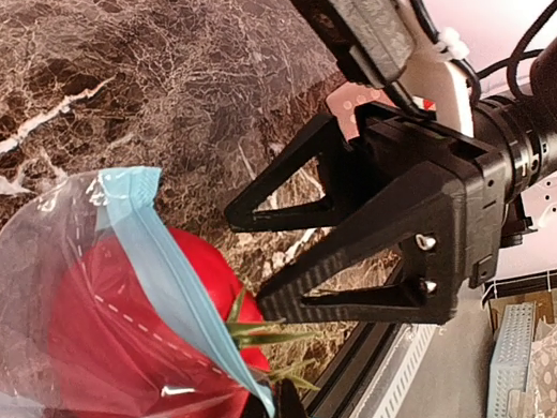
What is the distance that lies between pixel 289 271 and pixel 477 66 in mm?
667

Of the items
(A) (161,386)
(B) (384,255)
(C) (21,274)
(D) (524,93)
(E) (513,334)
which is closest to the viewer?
(A) (161,386)

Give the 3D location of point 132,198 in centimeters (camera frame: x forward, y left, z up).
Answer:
(16.9, 7.1, 0.5)

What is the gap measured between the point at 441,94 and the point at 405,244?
2.48 inches

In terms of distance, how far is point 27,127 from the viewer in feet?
0.466

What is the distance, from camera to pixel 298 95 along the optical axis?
1.038ft

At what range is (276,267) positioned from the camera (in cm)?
25.0

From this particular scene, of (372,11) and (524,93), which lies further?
(524,93)

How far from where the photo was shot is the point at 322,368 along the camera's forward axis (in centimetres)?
26.4

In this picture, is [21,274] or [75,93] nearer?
[21,274]

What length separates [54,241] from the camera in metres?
0.144

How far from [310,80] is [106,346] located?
29.9 cm

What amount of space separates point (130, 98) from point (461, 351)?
590 mm

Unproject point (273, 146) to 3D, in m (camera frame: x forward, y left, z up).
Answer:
(0.275, 0.004, 0.047)

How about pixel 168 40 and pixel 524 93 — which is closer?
pixel 524 93

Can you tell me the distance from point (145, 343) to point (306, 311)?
0.058 meters

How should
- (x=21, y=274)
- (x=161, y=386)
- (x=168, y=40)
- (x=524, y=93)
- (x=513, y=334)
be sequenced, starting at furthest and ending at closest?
(x=513, y=334), (x=168, y=40), (x=524, y=93), (x=21, y=274), (x=161, y=386)

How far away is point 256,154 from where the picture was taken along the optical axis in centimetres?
25.9

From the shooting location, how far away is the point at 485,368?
0.649 metres

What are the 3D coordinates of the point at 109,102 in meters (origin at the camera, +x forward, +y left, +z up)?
(0.179, 0.091, 0.057)

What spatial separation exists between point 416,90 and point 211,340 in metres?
0.127

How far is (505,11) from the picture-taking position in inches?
20.54

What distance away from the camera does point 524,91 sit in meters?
0.162
